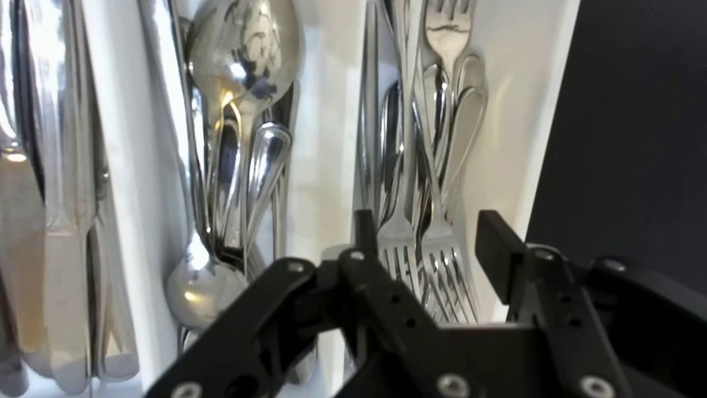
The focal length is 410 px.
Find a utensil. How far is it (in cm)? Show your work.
Pixel: (244, 47)
Edges: (193, 76), (295, 76)
Size in the image = 295 - 193 = 102 px
Physical size ≈ 4.6 cm
Depth = focal length · physical size / size in the image = 410 · 4.6 / 102 = 18.5 cm
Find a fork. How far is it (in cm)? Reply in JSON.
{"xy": [453, 35], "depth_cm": 21.6}
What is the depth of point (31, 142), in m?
0.18
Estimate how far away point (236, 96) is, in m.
0.19
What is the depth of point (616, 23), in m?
0.23
